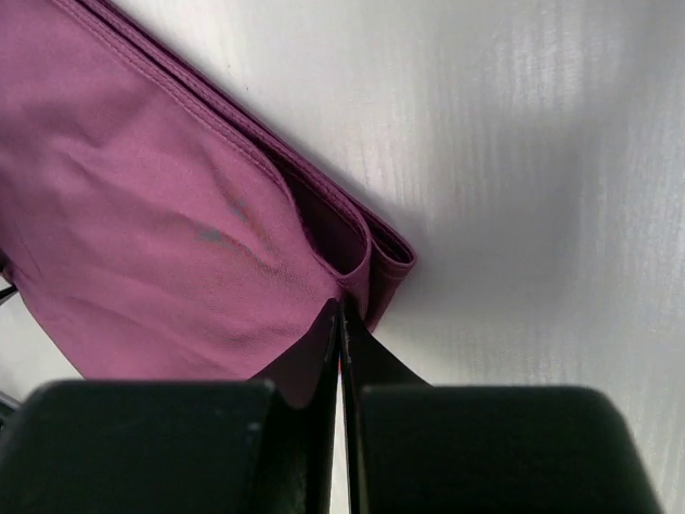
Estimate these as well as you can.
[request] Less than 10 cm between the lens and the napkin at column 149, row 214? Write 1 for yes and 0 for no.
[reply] 0
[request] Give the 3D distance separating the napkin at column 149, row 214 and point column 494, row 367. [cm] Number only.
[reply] 15
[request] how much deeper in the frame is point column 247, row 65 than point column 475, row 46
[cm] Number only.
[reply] 3
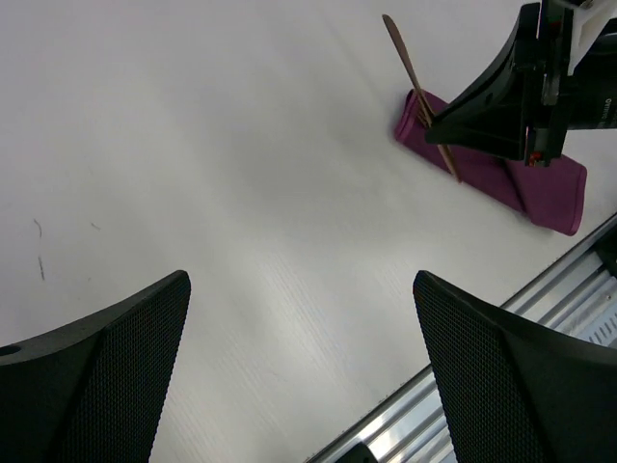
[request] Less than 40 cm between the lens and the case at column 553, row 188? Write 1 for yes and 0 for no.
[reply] 0
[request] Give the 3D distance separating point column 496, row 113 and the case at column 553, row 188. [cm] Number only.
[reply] 28
